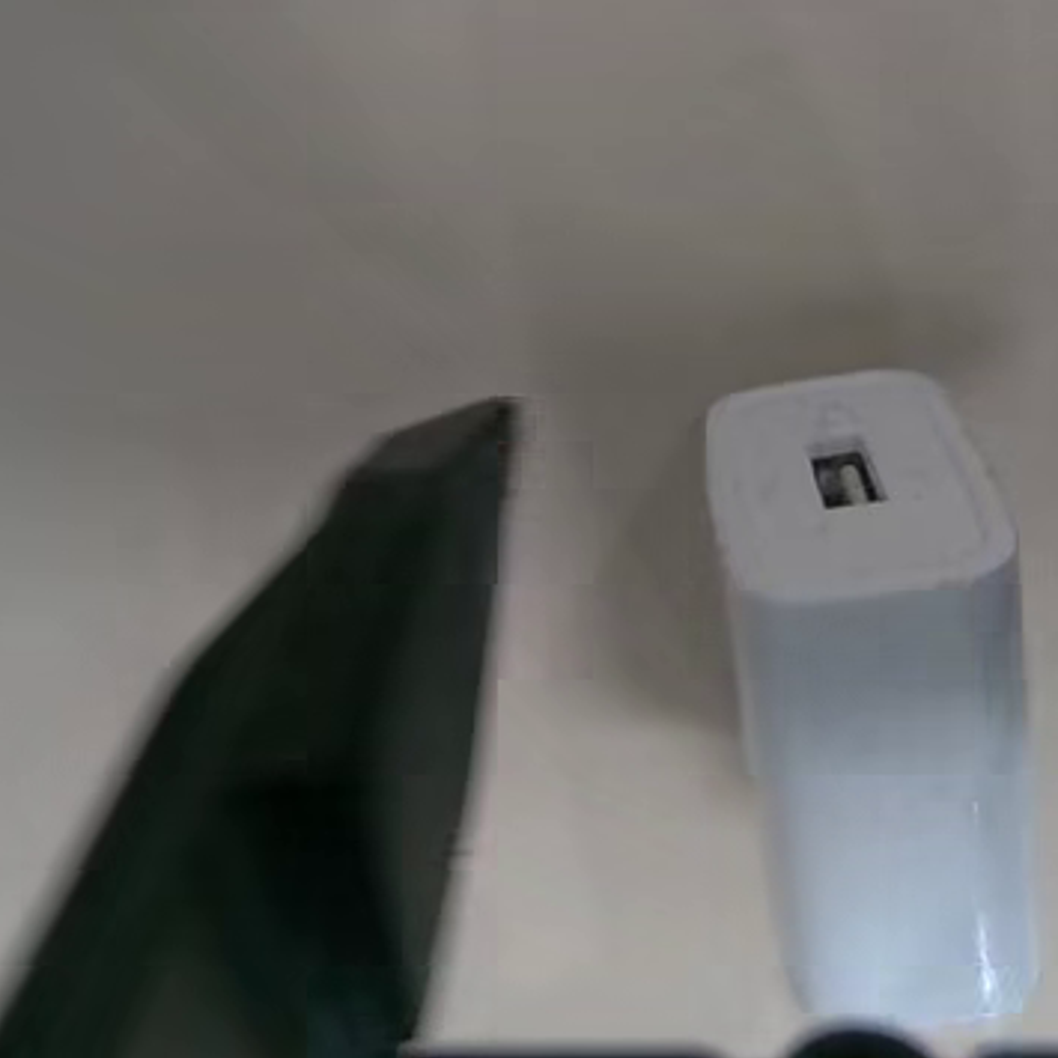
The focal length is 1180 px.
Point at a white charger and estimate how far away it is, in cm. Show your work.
Pixel: (874, 660)
Opposite edges: (744, 726), (1024, 684)
Size in pixels = √((1024 − 744)² + (726 − 684)²) = 283 px
Actual size ≈ 2.1 cm
Depth = focal length × actual size ÷ size in pixels = 1180 × 2.1 ÷ 283 = 8.8 cm
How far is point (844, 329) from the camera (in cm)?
11.4
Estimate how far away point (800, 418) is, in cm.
10.1
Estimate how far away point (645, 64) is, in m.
0.105
